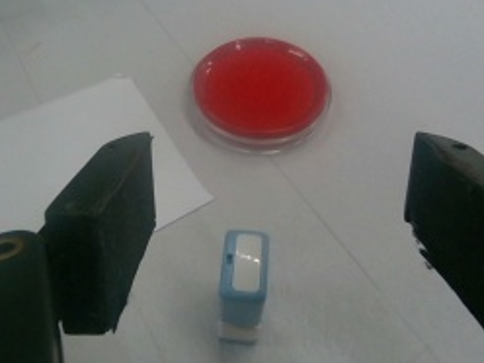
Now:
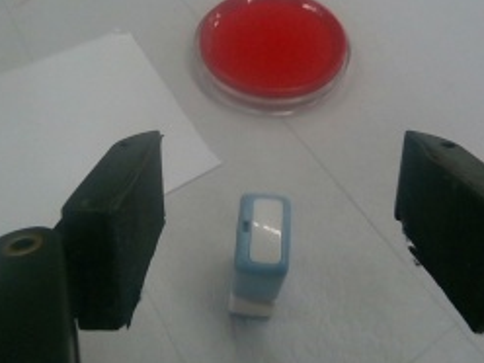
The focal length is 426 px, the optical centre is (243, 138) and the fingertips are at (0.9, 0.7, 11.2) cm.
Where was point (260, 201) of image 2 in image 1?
[243, 236]
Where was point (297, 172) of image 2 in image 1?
[282, 207]
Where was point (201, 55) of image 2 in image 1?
[195, 99]
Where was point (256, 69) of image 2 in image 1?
[245, 111]
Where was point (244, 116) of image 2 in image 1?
[235, 154]
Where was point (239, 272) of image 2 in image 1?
[223, 300]
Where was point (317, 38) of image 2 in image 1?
[301, 81]
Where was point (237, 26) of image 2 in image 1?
[228, 71]
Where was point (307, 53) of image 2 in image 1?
[292, 96]
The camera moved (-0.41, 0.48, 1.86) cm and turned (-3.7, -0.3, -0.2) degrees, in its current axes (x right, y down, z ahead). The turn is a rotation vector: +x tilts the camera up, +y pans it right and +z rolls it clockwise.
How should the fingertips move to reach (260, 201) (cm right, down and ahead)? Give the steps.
Same point in image 1: (243, 236)
Lens distortion: small
Without the rotation = (243, 236) rotated by (3.7, 0.3, 0.2) degrees = (245, 207)
Disparity in x = 245 - 260 = -15 px
Pixels from centre = 245 - 243 = 2 px
Depth = (focal length * move right - pixels from centre * move ahead) / disparity = (426 * (-0.41) - 2 * 1.86) / (-15) = (-174.66 - 3.72) / (-15) = -178.38 / (-15) = 11.9 cm
Right of the camera = (x - centre x) * depth / focal length = (260 - 243) * 11.9 / 426 = 0.5 cm
Down from the camera = (y - centre y) * depth / focal length = (201 - 138) * 11.9 / 426 = 1.8 cm
Offset = (right, down, depth) - fingertips = (0.5, 1.8, 11.9) - (0.9, 0.7, 11.2) = (-0.4, 1.1, 0.7) cm
If I closed now, would that point be between the fingertips? maybe
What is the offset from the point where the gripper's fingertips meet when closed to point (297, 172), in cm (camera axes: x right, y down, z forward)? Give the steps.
Same point in image 1: (282, 207)
Lens distortion: small
Without the rotation = (282, 207) rotated by (3.7, 0.3, 0.2) degrees = (284, 179)
Disparity in x = 284 - 297 = -13 px
Pixels from centre = 284 - 243 = 41 px
Depth = (focal length * move right - pixels from centre * move ahead) / disparity = (426 * (-0.41) - 41 * 1.86) / (-13) = (-174.66 - 76.26) / (-13) = -250.92 / (-13) = 19.3 cm
Right of the camera = (x - centre x) * depth / focal length = (297 - 243) * 19.3 / 426 = 2.4 cm
Down from the camera = (y - centre y) * depth / focal length = (172 - 138) * 19.3 / 426 = 1.5 cm
Offset = (right, down, depth) - fingertips = (2.4, 1.5, 19.3) - (0.9, 0.7, 11.2) = (1.5, 0.8, 8.1) cm
If I closed now, would that point be between the fingertips? no
